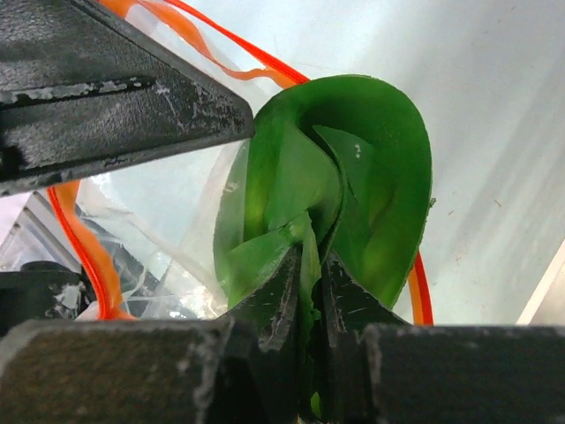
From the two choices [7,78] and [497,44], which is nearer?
[7,78]

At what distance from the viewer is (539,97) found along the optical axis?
0.305 m

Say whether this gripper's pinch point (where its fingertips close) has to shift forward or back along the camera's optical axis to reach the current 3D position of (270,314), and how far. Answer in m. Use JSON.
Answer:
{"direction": "back", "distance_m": 0.065}

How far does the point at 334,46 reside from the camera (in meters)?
0.426

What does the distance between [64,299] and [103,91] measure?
301mm

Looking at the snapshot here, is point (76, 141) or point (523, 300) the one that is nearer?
point (76, 141)

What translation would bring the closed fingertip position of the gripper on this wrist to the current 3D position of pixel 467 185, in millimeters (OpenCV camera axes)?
(148, -41, 167)

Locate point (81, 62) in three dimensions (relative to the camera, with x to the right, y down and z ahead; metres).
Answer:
(-0.058, -0.043, 0.115)

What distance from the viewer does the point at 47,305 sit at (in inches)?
13.59

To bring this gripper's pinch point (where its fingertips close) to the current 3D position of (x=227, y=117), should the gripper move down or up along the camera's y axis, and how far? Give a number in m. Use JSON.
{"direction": "up", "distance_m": 0.050}

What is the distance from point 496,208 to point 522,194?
22 mm

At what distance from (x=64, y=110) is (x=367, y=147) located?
0.339 ft

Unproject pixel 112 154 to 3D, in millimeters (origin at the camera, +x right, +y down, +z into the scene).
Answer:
(-53, -18, 123)

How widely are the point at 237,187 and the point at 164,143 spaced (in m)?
0.037

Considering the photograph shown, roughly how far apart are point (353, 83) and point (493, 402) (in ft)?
0.410

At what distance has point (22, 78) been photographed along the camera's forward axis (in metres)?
0.111

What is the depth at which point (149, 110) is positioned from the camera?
0.123 meters

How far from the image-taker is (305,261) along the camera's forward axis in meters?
0.121

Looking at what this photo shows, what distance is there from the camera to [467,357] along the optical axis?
0.104 ft

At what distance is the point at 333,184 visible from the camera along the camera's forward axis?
0.129 m

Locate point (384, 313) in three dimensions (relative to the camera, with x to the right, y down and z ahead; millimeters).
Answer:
(23, 22, 82)

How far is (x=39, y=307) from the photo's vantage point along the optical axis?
0.341 metres

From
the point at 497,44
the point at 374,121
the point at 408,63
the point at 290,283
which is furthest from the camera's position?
the point at 408,63

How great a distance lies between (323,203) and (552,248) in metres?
0.243

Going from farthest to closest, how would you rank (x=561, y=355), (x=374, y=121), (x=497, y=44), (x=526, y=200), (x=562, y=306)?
(x=497, y=44)
(x=526, y=200)
(x=562, y=306)
(x=374, y=121)
(x=561, y=355)

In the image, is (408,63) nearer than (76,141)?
No

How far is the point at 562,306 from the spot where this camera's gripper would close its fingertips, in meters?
0.227
